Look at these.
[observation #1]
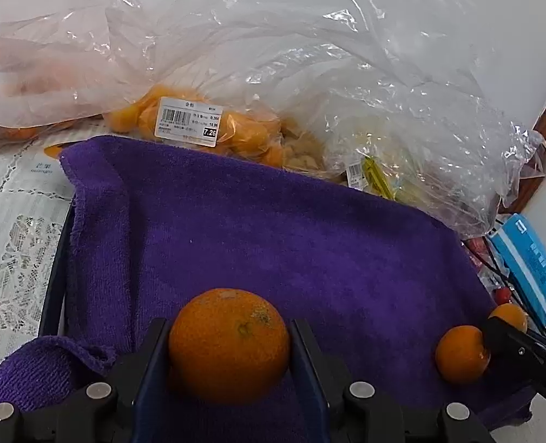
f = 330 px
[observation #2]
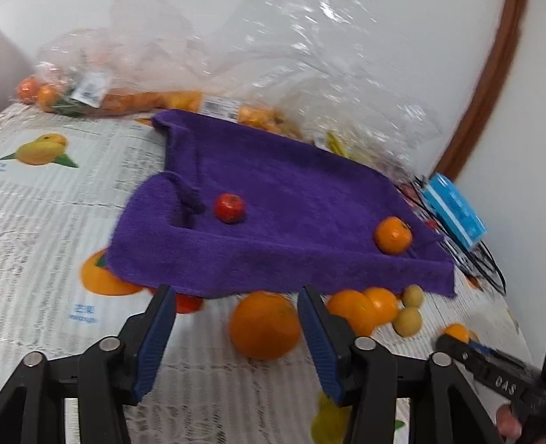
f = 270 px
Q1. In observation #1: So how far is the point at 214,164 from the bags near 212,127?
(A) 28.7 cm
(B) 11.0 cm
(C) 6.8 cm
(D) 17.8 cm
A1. (C)

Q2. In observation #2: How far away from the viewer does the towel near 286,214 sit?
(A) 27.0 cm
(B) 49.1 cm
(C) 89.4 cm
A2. (A)

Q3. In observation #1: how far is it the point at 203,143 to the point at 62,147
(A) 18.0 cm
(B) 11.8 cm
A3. (B)

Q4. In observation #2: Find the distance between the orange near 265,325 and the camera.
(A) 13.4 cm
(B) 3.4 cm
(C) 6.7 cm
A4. (A)

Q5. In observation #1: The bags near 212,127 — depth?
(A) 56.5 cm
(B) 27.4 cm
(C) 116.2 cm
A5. (B)

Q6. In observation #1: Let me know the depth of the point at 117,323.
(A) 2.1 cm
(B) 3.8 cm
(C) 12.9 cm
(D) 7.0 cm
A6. (C)

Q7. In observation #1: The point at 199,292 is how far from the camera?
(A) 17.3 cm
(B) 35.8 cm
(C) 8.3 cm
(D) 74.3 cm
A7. (A)

